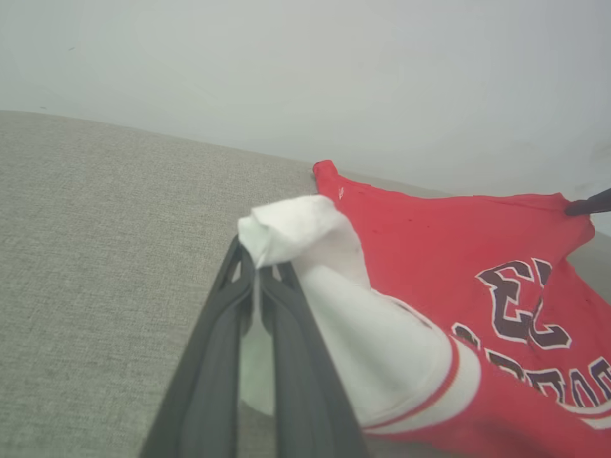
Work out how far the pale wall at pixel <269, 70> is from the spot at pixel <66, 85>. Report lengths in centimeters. 34.9 cm.
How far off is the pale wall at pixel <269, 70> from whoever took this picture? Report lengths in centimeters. 51.0 cm.
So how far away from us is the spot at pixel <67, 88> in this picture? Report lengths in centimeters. 47.5 cm.
